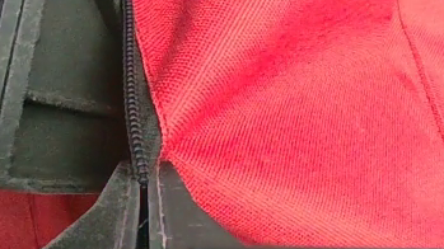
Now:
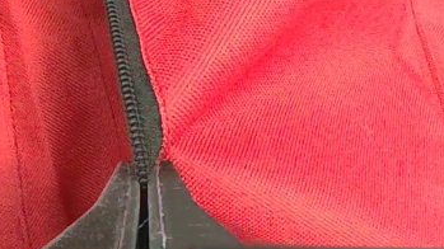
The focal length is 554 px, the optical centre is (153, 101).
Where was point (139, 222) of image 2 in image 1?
on the gripper
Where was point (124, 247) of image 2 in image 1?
on the gripper
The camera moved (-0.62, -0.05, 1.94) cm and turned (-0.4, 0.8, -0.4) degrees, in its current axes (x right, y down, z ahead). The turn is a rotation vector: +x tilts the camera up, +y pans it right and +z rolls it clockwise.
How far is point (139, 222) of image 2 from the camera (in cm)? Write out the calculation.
In image 1: it moves with the camera, so can't triangulate
Depth ≈ 10.2 cm
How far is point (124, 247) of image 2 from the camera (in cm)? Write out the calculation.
In image 1: it moves with the camera, so can't triangulate
Depth ≈ 8.7 cm
